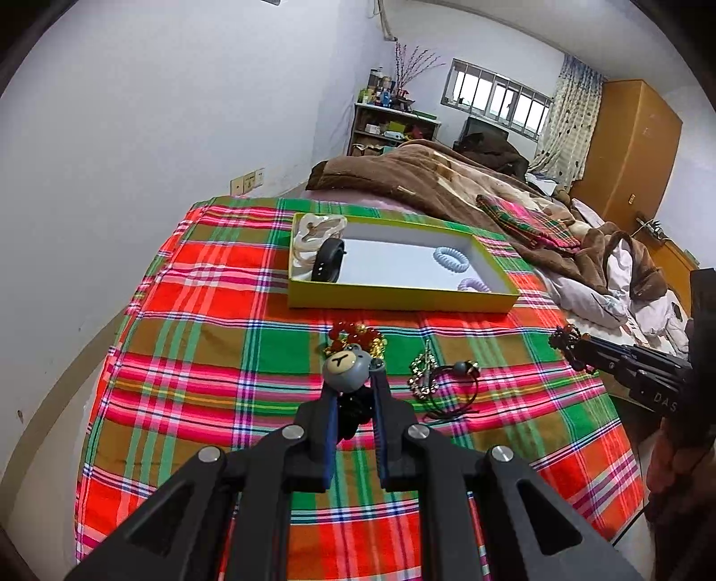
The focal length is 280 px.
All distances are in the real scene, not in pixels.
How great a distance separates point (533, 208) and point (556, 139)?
1481 millimetres

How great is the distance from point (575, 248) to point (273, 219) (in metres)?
1.013

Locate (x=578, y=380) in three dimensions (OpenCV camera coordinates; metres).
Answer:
(0.286, 0.092, 0.254)

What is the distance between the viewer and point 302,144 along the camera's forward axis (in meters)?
1.452

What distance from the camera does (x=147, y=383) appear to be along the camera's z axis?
0.555ft

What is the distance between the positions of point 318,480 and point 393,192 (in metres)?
0.562

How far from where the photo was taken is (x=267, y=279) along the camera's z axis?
0.941ft

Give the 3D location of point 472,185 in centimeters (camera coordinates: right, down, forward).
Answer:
(45.3, -46.6, 90.9)

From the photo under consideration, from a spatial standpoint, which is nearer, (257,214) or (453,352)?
(453,352)

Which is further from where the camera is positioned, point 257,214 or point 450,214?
point 450,214

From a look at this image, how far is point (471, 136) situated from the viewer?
1.906m

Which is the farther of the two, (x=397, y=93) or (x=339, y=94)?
(x=397, y=93)

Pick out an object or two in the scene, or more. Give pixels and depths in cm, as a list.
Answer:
- grey bear-head charm [345, 366]: 10.4 cm

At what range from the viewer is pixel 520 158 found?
73.98 inches

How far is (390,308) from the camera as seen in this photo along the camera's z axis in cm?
28.0

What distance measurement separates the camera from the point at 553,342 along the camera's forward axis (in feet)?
0.580

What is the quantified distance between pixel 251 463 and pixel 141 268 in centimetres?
98.8

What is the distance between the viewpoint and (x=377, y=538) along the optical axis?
0.127 m
